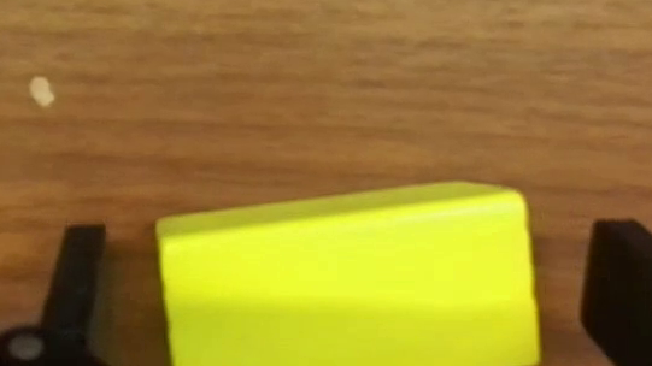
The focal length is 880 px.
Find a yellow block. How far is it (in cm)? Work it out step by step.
Position in the image: (354, 291)
Edge pixels: (167, 317), (532, 271)
Size in the image = √((532 - 167)² + (317 - 271)²) = 368 px
Actual size ≈ 6.7 cm
Depth = focal length × actual size / size in the image = 880 × 6.7 / 368 = 16.0 cm
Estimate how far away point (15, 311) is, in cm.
17.9
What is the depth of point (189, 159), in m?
0.180
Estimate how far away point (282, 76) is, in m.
0.180
